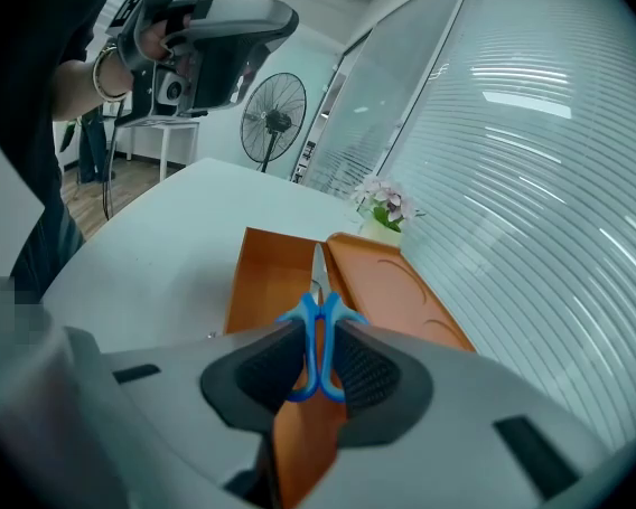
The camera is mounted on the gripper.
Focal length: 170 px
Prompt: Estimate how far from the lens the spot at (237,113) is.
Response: 163.2 cm

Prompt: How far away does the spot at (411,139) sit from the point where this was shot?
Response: 45.1 cm

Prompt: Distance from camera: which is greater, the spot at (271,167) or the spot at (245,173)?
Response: The spot at (271,167)

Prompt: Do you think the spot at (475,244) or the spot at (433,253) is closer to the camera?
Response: The spot at (475,244)

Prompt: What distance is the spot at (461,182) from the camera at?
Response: 31.0 cm

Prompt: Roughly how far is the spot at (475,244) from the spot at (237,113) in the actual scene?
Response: 262.3 cm

